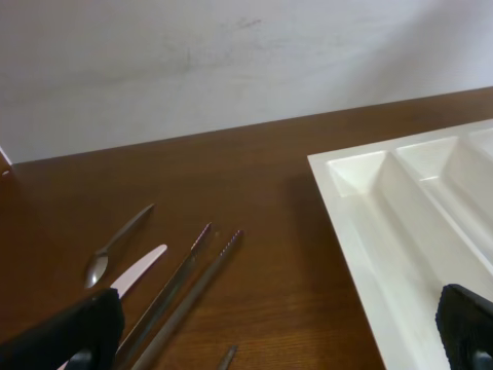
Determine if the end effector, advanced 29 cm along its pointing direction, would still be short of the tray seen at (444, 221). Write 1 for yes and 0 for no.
0
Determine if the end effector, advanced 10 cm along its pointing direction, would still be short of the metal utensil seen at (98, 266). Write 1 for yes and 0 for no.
1
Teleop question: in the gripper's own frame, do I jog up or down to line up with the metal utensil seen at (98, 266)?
Down
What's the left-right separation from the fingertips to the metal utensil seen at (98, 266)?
Left by 8.0 in
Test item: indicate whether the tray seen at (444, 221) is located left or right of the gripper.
Right
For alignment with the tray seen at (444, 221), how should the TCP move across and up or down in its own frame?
Right by 5.4 in and down by 3.1 in
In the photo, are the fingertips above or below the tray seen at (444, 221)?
Below
